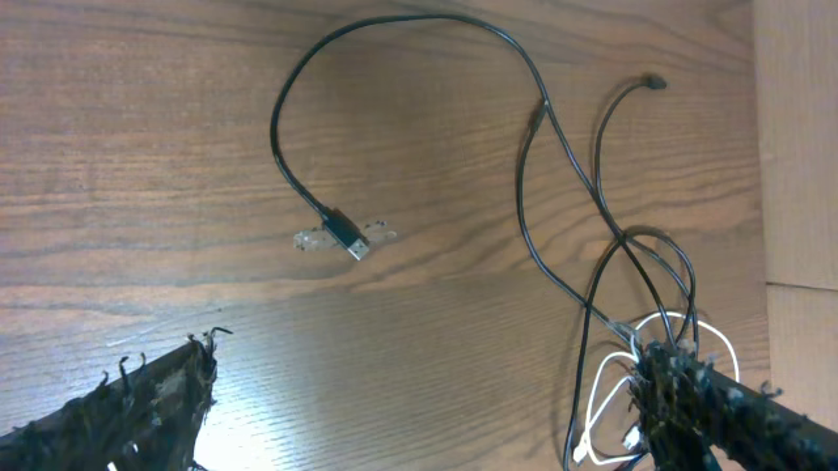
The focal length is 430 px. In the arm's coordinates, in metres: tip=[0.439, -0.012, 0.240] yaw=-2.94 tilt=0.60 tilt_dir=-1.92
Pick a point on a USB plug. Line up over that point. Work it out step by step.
USB plug: at (345, 230)
Spot straight below the gripper: (306, 299)
Gap right in the image ≈ 0.027 m
Gap up in the image ≈ 0.054 m
Image right, in the arm's axes = (cos(yaw), sin(yaw)) = (cos(-2.94), sin(-2.94)) = (-0.980, -0.200)
Image up, in the arm's axes = (-sin(yaw), cos(yaw)) = (0.200, -0.980)
Move = gap right · image right + gap up · image up = 0.027 · (-0.980, -0.200) + 0.054 · (0.200, -0.980) = (-0.016, -0.058) m
Target = tip + move = (0.439, -0.012) + (-0.016, -0.058) = (0.423, -0.070) m
Distance to move = √((-0.016)² + (-0.058)²) = 0.060 m
Lined up to begin with (within 0.02 m)? 0.060 ≥ 0.02, so no
